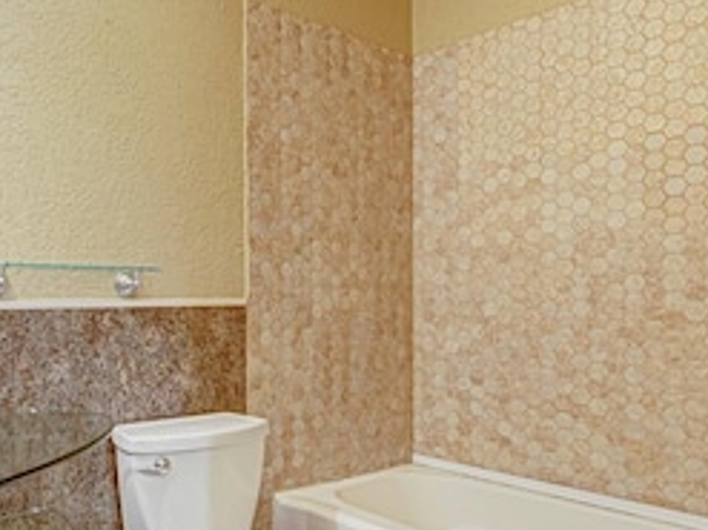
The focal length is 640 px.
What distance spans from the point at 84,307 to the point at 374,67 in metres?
1.49

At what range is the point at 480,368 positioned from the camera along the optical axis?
99.9 inches

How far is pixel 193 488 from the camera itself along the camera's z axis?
5.14ft

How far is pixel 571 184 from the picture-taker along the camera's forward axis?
239 cm

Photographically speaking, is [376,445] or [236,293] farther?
[376,445]

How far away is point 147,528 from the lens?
1.54 m

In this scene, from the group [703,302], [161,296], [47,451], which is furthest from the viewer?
[703,302]

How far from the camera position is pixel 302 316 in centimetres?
220

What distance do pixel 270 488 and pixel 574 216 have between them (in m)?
1.32

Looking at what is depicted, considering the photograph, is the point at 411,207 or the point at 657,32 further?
the point at 411,207

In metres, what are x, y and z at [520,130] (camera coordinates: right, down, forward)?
(0.50, -0.46, 2.50)

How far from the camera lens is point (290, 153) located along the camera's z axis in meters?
2.19

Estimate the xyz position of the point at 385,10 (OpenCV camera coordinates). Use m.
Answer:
(0.06, -0.97, 2.63)

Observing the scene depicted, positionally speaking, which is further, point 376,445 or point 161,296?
point 376,445

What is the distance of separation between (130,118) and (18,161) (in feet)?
1.21

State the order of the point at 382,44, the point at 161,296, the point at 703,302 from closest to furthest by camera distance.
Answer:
the point at 161,296, the point at 703,302, the point at 382,44

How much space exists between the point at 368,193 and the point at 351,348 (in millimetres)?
574

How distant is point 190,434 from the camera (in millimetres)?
1579

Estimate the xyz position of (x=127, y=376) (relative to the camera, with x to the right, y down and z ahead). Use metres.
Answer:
(-0.63, 0.31, 1.65)

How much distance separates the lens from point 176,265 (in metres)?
1.81

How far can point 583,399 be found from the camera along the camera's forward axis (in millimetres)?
2344

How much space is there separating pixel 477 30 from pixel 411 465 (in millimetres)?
1643

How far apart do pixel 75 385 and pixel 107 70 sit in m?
0.86
